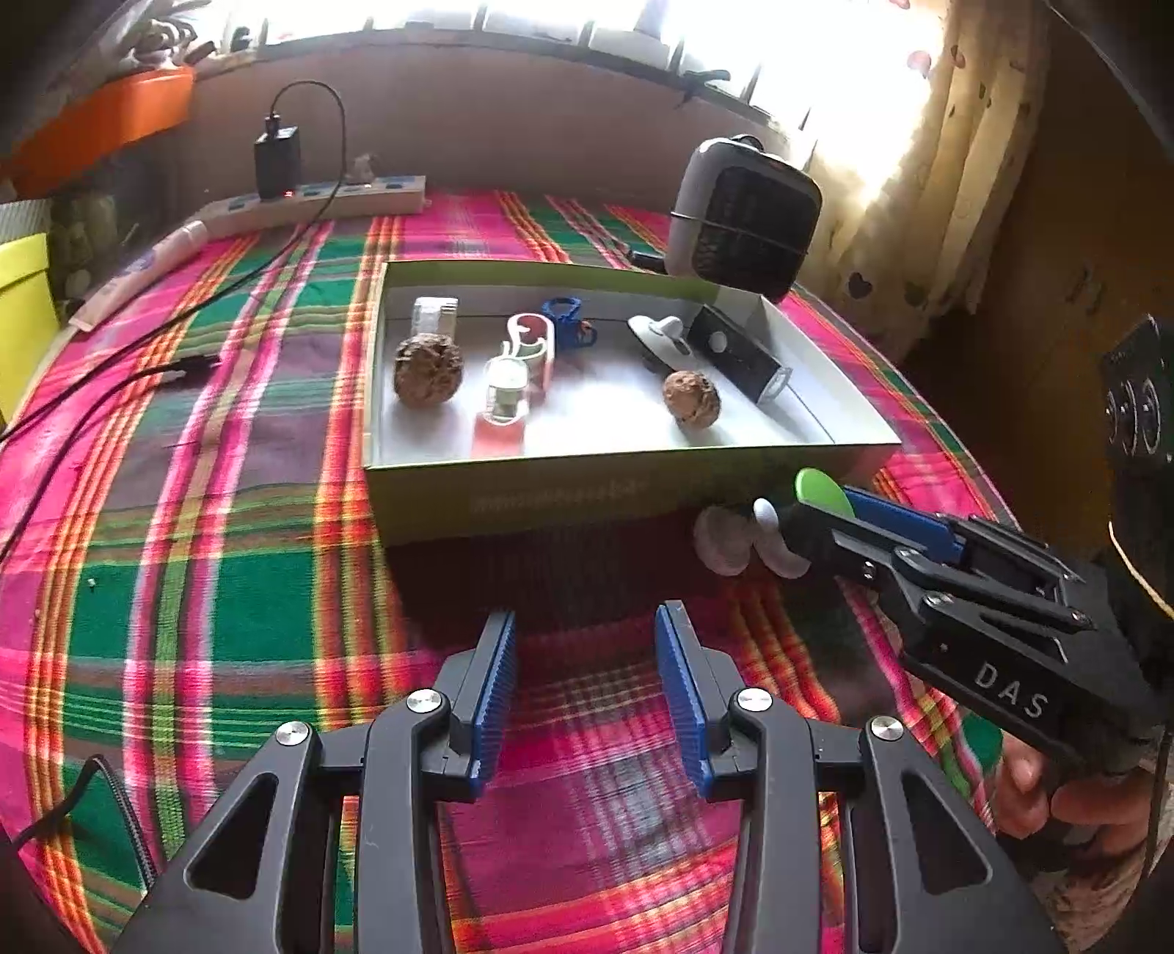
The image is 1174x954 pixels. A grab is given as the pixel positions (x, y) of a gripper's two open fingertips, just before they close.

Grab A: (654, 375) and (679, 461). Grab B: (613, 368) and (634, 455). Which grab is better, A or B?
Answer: A

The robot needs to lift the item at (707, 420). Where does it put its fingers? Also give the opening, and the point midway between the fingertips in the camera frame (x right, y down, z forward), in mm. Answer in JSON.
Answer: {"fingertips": [[638, 390], [729, 443]], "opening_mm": 50, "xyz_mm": [44, -38, 205]}

